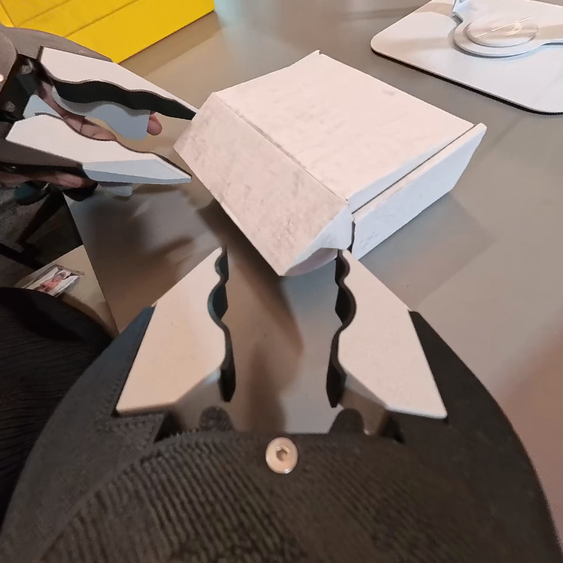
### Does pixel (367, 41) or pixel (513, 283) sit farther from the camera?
Pixel (367, 41).

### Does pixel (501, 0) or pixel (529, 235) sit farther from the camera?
Pixel (501, 0).

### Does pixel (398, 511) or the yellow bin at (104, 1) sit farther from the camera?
The yellow bin at (104, 1).

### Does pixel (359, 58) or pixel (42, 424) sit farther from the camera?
Pixel (359, 58).

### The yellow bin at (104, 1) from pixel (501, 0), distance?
Approx. 495 millimeters.

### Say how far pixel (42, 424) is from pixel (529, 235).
Approx. 373 millimeters.

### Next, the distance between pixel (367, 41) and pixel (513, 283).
Approx. 333 millimeters.

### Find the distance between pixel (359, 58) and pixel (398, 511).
Approx. 400 millimeters.

